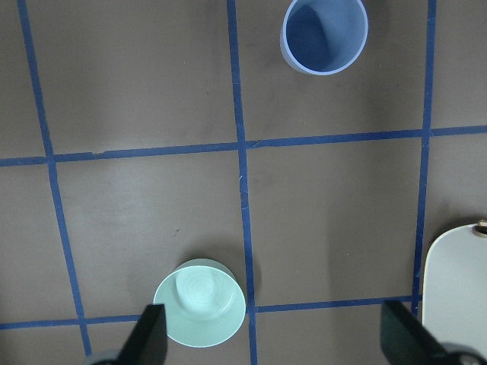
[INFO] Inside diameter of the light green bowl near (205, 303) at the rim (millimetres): 112
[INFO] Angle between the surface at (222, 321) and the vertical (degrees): 16
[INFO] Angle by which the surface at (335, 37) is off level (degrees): 81
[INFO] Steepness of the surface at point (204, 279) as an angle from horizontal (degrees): 2
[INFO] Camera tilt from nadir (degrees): 14
